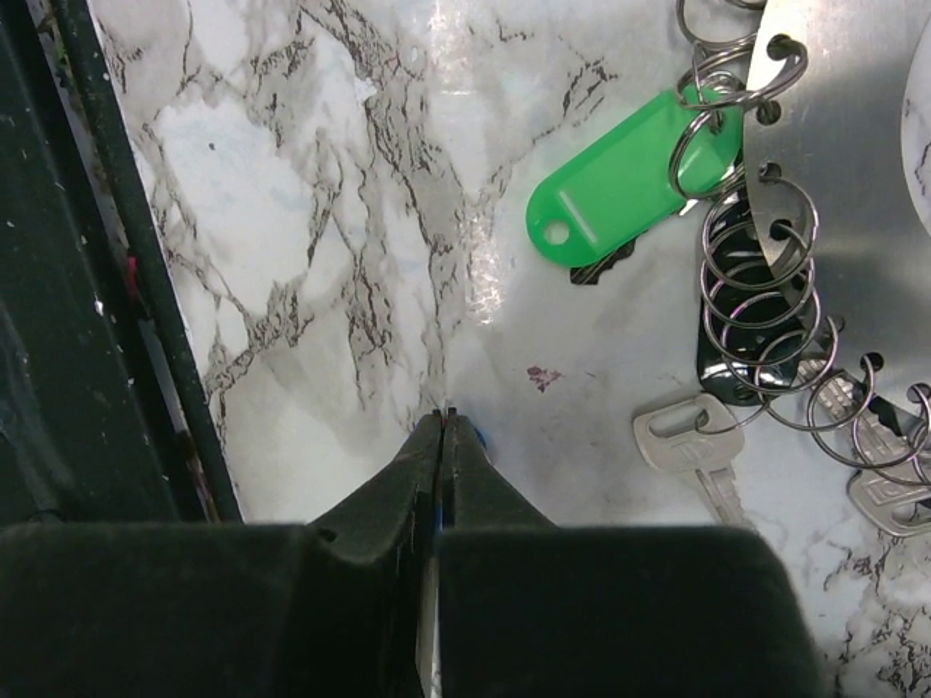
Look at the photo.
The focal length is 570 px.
[request] Reading the image from its top edge downward, does the silver key at 696,457 come before the green key at 608,195?
[reply] no
[request] Of the left or right border of the picture, which does the green key at 608,195 sit nearer to?
[reply] right
